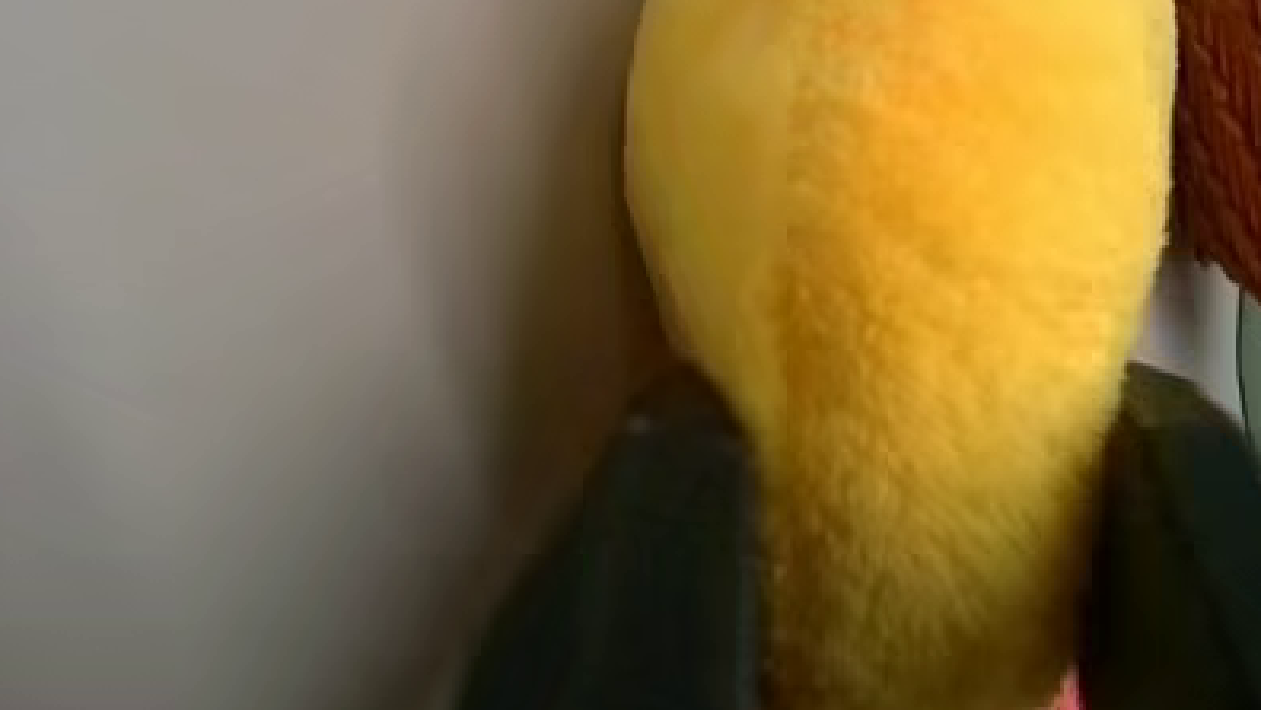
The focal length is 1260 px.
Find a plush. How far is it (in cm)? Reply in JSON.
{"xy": [915, 176], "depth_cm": 7.7}
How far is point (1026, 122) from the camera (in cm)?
7.9
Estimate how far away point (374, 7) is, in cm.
8.7
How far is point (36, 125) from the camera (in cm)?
6.7
